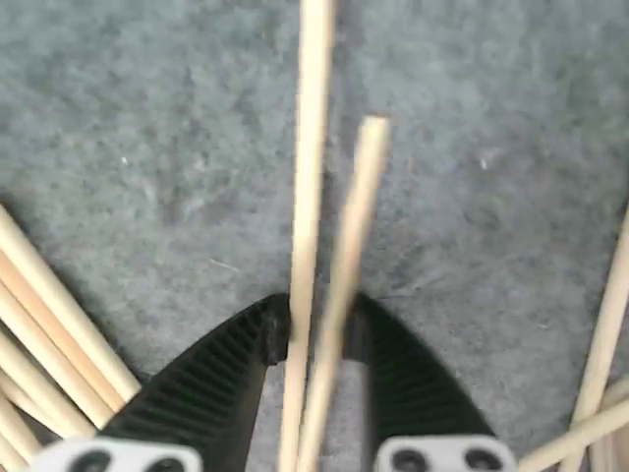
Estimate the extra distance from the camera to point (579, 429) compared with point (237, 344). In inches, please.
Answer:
1.4 inches
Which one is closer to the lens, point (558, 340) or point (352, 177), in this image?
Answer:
point (352, 177)
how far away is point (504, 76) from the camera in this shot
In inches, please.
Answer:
3.7 inches
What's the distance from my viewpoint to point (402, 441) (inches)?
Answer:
3.0 inches
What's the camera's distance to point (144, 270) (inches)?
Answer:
4.4 inches
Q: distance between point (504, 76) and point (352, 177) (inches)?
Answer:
1.5 inches
